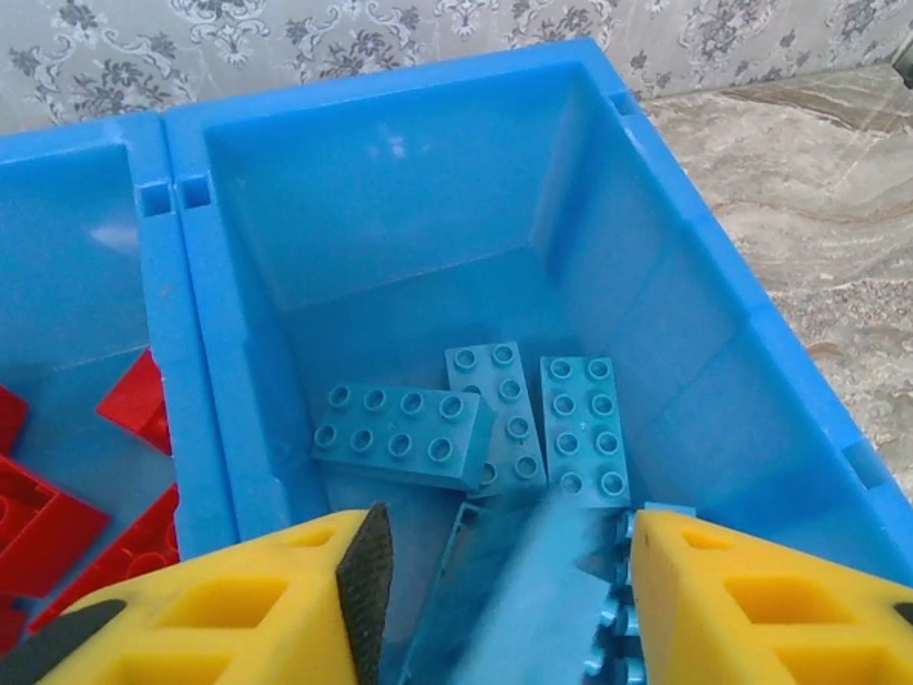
Question: Horizontal direction for moving the blurred light blue brick at pixel (528,601) to the divider at pixel (184,332)? (left/right)
Format: JSON
Answer: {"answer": "left"}

Question: I need the image direction: is the divider at pixel (184,332) up or down from the blurred light blue brick at pixel (528,601) in this shot? Format: JSON
Answer: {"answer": "up"}

